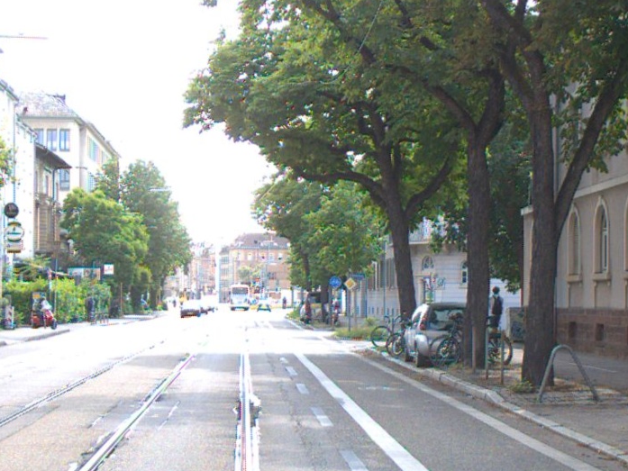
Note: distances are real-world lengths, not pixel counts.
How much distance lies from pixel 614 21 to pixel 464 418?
23.8ft

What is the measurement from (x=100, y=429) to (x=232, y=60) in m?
26.3

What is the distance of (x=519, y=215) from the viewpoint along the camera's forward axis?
57.7 m

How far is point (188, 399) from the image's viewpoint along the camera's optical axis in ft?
71.4

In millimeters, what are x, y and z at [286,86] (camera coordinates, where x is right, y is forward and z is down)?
(-734, 39152, -3818)

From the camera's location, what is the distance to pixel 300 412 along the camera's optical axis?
19390mm

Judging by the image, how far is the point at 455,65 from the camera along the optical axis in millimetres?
29866

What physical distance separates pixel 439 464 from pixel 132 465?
115 inches

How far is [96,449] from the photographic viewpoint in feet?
48.4

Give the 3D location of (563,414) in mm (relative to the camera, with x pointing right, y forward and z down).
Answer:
(3363, 19623, 2309)

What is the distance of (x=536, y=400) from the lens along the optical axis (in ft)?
72.3

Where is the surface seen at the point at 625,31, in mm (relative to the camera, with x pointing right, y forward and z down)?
(4935, 23316, -3077)

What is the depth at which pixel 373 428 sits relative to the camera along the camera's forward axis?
685 inches

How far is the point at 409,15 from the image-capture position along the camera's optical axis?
29.3 meters

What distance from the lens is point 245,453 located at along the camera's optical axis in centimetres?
1455

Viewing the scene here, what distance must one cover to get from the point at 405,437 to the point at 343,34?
46.6 feet
